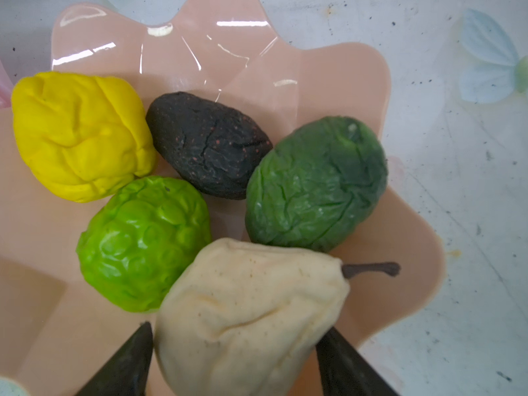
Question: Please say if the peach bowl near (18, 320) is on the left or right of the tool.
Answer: left

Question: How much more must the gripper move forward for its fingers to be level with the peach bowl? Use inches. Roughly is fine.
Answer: ~1 inch

